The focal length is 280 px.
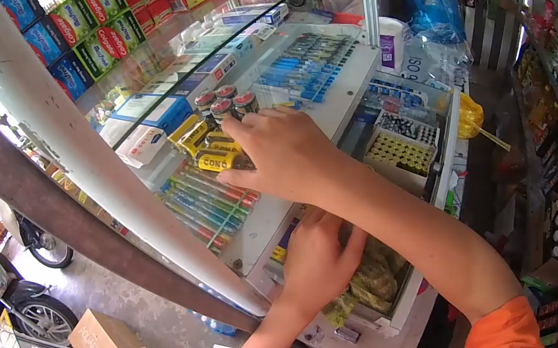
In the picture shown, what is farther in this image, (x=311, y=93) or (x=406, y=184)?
(x=311, y=93)

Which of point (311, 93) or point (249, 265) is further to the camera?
point (311, 93)

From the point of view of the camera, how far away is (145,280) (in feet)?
0.458

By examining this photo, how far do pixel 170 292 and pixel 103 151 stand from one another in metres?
0.101

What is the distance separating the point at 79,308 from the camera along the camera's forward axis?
134.0 cm

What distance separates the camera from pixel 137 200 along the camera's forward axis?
0.148m

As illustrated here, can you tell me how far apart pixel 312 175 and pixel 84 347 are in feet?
5.062

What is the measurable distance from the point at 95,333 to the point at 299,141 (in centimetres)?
146.5

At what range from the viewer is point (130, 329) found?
1.277 m

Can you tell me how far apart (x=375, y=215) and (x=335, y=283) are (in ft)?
0.306

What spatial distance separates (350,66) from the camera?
495mm

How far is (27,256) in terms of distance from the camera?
6.386ft

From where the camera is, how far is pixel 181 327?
1294 millimetres

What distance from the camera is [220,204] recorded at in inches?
13.90

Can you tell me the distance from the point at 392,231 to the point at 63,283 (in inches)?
88.12

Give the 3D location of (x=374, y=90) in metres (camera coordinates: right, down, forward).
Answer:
(0.204, -0.177, 0.545)

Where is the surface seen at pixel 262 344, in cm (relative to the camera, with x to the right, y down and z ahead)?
(-1.5, 19.2, 27.1)

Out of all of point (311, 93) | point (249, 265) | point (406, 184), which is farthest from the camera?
point (311, 93)

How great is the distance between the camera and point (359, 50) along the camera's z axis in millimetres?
527

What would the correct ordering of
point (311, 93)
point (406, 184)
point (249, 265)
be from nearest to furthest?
1. point (249, 265)
2. point (406, 184)
3. point (311, 93)

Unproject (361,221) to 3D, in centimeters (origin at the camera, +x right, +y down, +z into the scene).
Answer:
(7.5, 4.2, 24.0)

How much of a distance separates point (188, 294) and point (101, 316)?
154.8 centimetres
